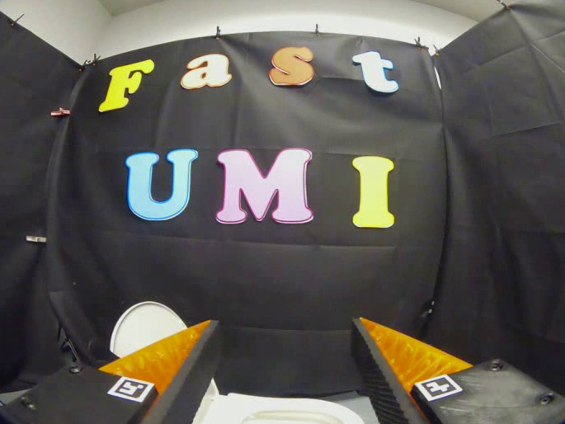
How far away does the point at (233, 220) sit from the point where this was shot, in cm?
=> 103.4 cm.
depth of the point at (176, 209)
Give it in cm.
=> 103.9 cm.
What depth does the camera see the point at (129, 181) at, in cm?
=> 103.8 cm.
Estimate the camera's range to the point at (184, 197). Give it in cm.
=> 103.9 cm.
